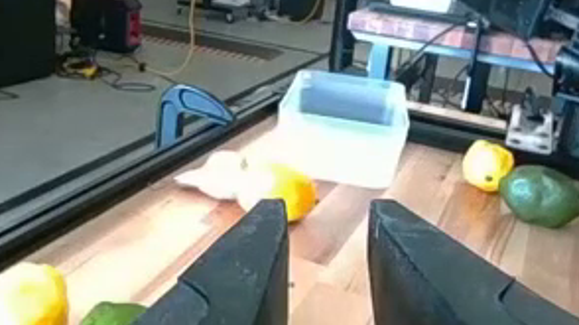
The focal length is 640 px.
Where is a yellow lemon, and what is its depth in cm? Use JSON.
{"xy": [20, 324], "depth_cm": 31.8}
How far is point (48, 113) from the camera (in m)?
3.321
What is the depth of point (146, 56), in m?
4.646
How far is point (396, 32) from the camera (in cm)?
182.1
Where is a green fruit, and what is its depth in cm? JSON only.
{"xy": [544, 197], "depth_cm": 56.5}
